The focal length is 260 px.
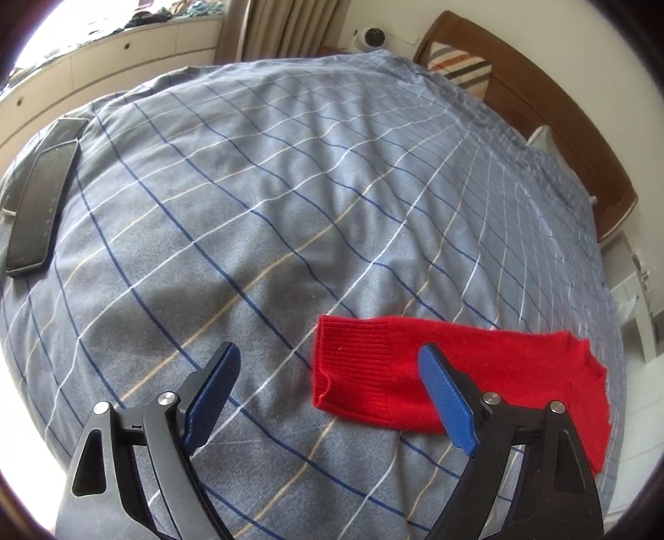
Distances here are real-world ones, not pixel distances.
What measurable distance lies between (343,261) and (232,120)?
0.214 metres

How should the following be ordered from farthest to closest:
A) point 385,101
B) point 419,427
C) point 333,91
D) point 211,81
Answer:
point 385,101 > point 333,91 > point 211,81 > point 419,427

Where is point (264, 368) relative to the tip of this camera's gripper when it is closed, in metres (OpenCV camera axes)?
(-0.037, 0.018, 0.008)

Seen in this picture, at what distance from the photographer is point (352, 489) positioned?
4.50 inches

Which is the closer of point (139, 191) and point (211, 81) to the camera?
point (139, 191)

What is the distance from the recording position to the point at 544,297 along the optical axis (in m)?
0.300

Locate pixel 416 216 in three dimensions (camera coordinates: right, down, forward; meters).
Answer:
(0.091, -0.063, 0.254)

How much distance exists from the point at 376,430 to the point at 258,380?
80 millimetres

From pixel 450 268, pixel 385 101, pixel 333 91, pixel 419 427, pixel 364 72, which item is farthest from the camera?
pixel 364 72

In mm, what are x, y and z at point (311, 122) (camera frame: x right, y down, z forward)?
(-23, -198, 289)

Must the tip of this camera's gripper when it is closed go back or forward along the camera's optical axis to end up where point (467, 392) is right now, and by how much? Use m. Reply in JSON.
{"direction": "back", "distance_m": 0.058}

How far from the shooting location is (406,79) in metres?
0.651

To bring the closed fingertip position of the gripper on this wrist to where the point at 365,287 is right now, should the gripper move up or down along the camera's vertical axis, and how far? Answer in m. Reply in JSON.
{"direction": "up", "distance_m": 0.026}

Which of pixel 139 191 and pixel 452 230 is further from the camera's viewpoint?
pixel 452 230

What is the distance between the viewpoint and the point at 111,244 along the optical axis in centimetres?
13.0

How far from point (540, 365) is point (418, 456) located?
0.677 feet

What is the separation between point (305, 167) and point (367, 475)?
26.2 cm

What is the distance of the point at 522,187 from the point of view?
0.551 m

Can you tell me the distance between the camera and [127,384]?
0.100 meters

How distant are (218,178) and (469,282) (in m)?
0.260

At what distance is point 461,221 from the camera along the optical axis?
277 millimetres

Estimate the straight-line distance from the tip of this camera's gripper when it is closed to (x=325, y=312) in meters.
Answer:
0.042

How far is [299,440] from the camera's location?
0.405 feet

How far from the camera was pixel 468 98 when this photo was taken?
80.1cm

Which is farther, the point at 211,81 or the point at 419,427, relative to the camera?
the point at 211,81

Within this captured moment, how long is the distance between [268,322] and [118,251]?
0.117 metres

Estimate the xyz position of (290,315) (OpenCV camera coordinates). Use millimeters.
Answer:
(-24, 25, 160)
